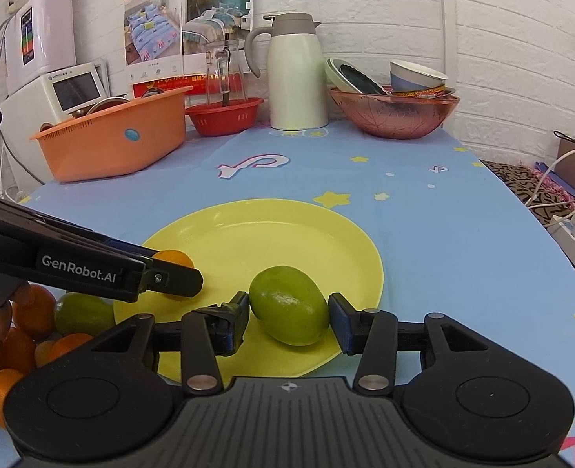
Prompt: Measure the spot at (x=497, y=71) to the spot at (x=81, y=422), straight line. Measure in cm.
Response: 83.7cm.

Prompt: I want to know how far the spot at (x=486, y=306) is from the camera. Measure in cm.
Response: 16.0cm.

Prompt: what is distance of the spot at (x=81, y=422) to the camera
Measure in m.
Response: 0.037m.

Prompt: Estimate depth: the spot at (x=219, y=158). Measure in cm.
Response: 44.5cm.

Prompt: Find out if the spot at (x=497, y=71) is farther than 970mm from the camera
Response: No.

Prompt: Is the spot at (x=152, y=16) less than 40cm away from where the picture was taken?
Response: No.

